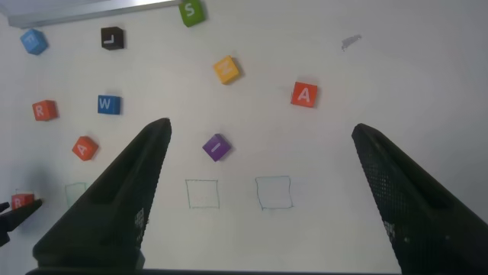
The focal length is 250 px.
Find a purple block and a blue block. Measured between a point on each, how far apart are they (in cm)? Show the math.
Purple block: at (216, 147), depth ≈ 36.1 cm
Blue block: at (33, 39), depth ≈ 40.9 cm
Gap in the image plane ≈ 35.9 cm
Depth gap = 40.9 - 36.1 = 4.8 cm
Total distance = √(gap in the image plane² + depth gap²) = √(35.9² + 4.8²) = 36.2 cm
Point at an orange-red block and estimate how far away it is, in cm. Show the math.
Position in the image: (44, 107)
Opposite edges: (43, 101), (47, 120)
Apparent size = √((47 - 43)² + (120 - 101)²) = 19 px
Physical size ≈ 3.2 cm
Distance from the camera = focal length × physical size / apparent size = 250 × 3.2 / 19 = 42.1 cm
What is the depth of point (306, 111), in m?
0.349
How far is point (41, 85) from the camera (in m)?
0.431
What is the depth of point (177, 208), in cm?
39.6
